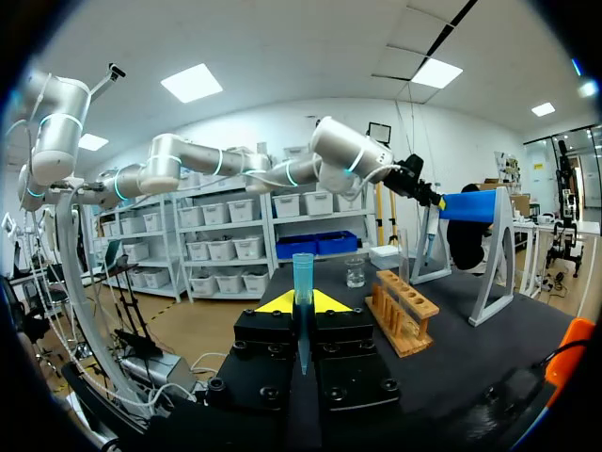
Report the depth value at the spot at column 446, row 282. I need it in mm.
477
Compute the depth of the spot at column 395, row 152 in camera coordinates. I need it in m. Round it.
2.54
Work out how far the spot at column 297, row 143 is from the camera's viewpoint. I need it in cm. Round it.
256
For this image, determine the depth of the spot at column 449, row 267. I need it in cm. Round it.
53
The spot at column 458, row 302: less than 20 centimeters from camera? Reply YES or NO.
NO
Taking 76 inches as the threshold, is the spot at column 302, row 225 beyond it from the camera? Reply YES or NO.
YES
